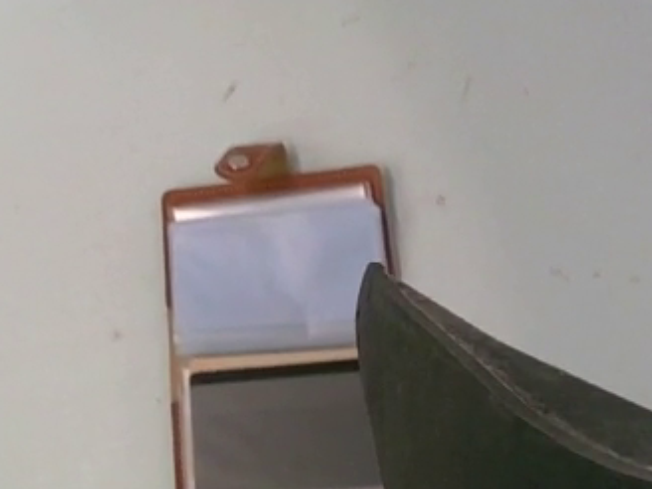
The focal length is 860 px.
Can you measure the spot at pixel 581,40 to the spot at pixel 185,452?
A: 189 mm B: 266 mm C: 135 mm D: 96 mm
B
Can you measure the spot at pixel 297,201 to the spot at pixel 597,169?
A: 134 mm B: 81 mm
A
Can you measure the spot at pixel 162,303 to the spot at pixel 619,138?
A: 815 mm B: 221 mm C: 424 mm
B
